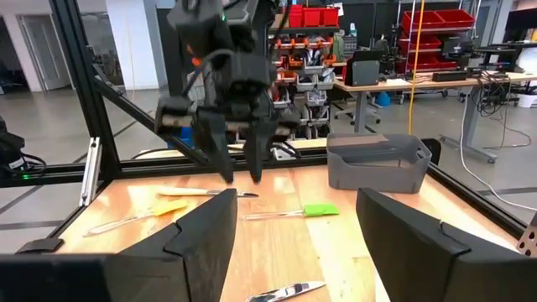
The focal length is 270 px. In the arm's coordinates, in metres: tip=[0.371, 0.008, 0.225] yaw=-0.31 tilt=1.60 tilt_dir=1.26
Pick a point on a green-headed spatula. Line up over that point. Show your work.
Green-headed spatula: at (317, 209)
Going straight down, the gripper lands: below the picture
Gap right in the picture: about 0.058 m
Gap up in the picture: about 0.333 m
Picture right, in the arm's axes = (cos(yaw), sin(yaw)) = (cos(-0.31), sin(-0.31)) = (0.952, -0.305)
Picture up, in the arm's axes = (-sin(yaw), cos(yaw)) = (0.305, 0.952)
Move = gap right * picture right + gap up * picture up = 0.058 * (0.952, -0.305) + 0.333 * (0.305, 0.952) = (0.157, 0.299) m
New position = tip + move = (0.371, 0.008) + (0.157, 0.299) = (0.528, 0.307) m
Distance to move = sqrt(0.157^2 + 0.299^2) = 0.338 m
Lined up before moving (within 0.02 m)? 0.338 >= 0.02, so no
